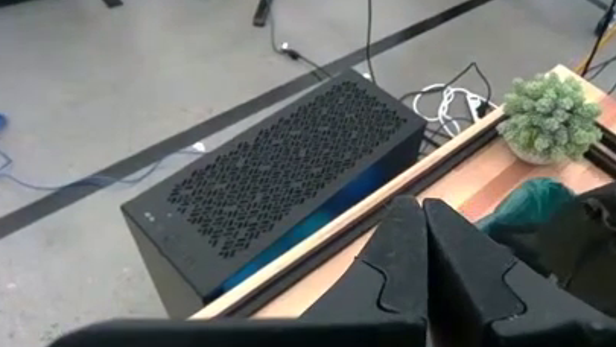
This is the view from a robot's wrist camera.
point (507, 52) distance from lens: 2192 millimeters
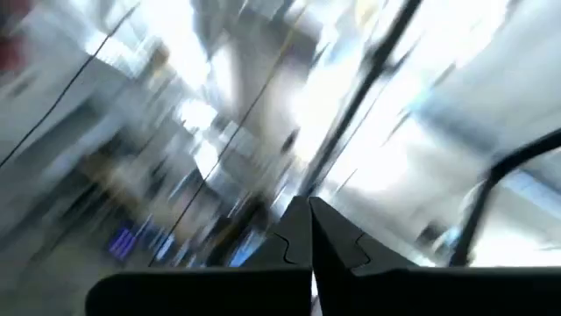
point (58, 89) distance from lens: 2338 millimeters
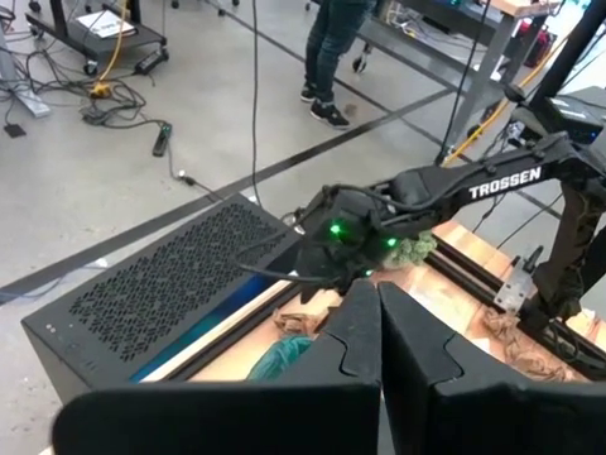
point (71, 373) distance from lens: 795 millimeters
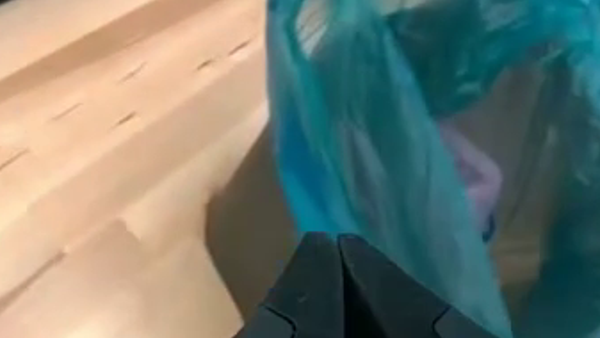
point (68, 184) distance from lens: 419 millimeters
